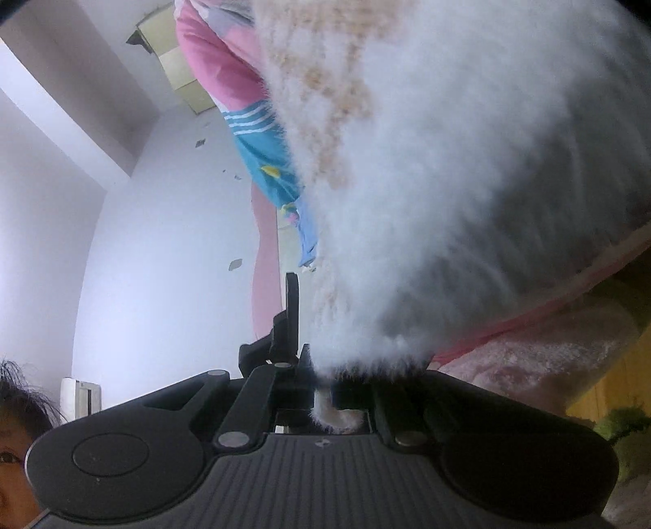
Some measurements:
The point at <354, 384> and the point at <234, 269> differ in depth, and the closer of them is the point at <354, 384>.
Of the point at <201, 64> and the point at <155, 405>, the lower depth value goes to the point at <155, 405>.
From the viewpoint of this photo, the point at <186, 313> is 1.49 m away.
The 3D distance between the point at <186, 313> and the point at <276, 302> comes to 0.51 m.
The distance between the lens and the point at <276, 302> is 1.40 m.
